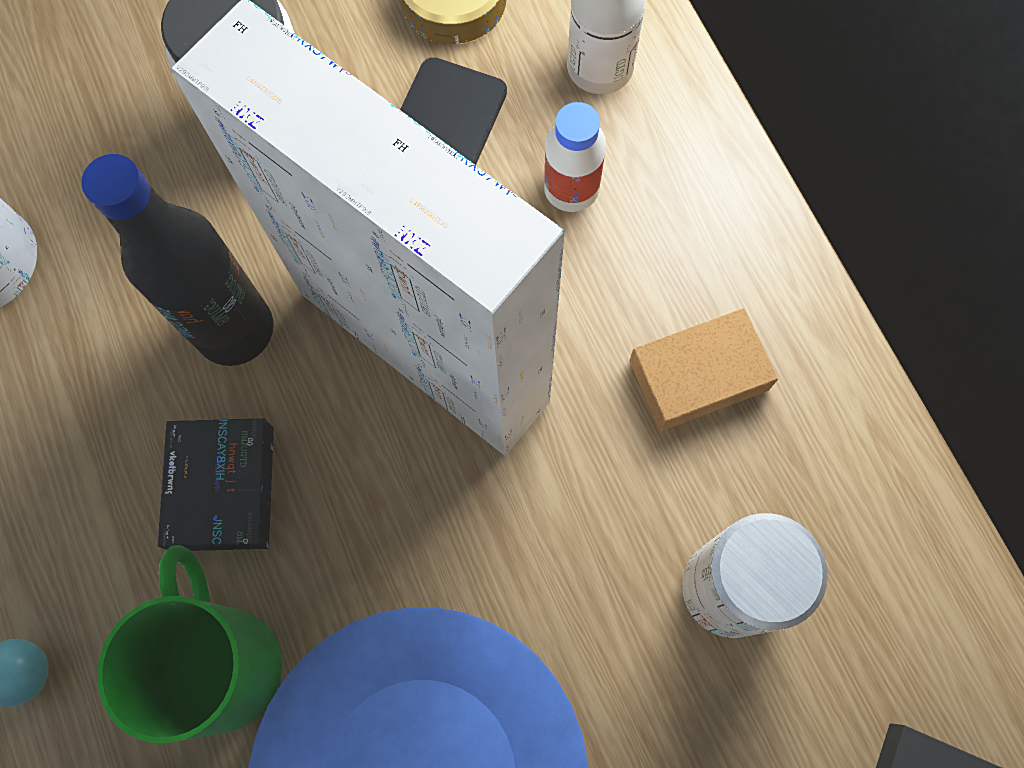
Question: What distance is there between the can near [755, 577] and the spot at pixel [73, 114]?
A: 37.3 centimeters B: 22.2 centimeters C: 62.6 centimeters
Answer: C

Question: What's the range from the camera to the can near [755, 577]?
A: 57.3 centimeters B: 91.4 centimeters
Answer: A

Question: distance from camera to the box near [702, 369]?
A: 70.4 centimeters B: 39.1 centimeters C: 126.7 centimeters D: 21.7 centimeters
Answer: A

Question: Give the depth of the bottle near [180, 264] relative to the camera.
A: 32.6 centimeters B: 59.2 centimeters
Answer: B

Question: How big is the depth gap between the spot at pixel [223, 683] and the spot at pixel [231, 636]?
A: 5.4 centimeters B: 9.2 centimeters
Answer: B

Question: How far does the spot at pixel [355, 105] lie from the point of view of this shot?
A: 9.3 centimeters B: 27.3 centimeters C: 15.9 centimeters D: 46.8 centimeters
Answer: D

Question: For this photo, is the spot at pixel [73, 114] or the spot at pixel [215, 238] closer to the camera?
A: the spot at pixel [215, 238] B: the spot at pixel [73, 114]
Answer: A

